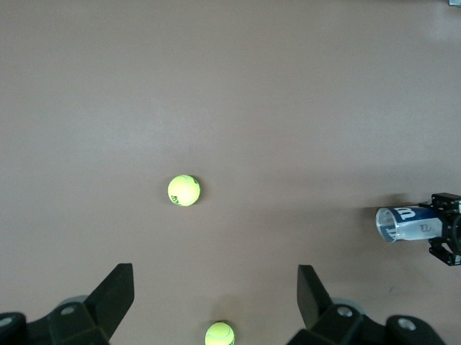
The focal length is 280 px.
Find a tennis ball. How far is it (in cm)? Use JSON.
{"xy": [183, 187], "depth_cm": 58.3}
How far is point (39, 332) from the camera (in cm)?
10.1
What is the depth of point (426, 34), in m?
0.610
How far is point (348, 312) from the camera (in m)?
0.105
